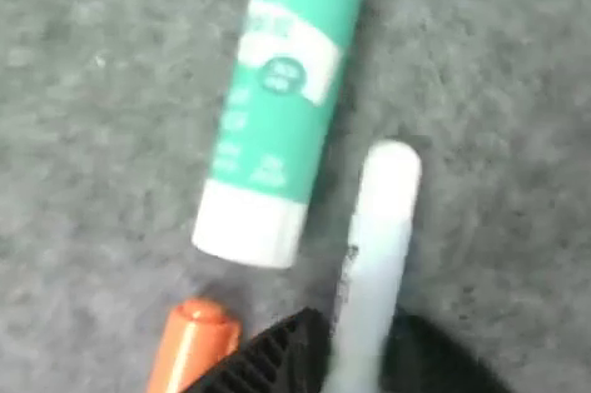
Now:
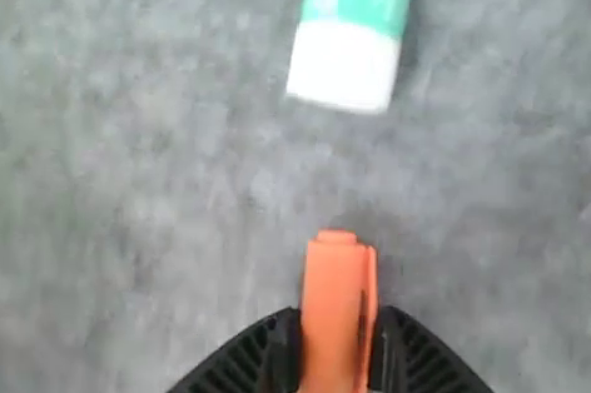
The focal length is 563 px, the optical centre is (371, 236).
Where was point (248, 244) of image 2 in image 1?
[81, 364]
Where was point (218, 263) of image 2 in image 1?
[46, 381]
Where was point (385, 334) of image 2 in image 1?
on the gripper
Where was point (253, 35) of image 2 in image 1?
[112, 149]
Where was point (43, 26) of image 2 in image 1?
out of view
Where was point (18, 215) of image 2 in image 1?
out of view
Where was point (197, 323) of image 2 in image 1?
out of view
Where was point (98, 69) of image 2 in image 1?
out of view
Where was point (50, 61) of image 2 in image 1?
out of view
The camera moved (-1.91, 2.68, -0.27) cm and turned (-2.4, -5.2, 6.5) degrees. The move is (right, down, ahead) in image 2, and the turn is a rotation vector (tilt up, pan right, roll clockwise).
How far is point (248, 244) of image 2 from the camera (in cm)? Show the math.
Match in image 1: (81, 364)
Lens distortion: small
Without the rotation = (81, 364) rotated by (2.4, 5.2, -6.5) degrees = (159, 362)
Disparity in y = 362 − 244 = 118 px
Pixels from centre = 362 − 236 = 126 px
Depth = (focal length × move down − pixels from centre × move ahead) ÷ disparity = (563 × 2.68 − 126 × (-0.27)) ÷ 118 = (1508.84 − (-34.02)) ÷ 118 = 1542.86 ÷ 118 = 13.1 cm
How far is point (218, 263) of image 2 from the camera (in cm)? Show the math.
Match in image 1: (46, 381)
Lens distortion: small
Without the rotation = (46, 381) rotated by (2.4, 5.2, -6.5) degrees = (130, 381)
Disparity in y = 381 − 263 = 118 px
Pixels from centre = 381 − 236 = 145 px
Depth = (focal length × move down − pixels from centre × move ahead) ÷ disparity = (563 × 2.68 − 145 × (-0.27)) ÷ 118 = (1508.84 − (-39.15)) ÷ 118 = 1547.99 ÷ 118 = 13.1 cm
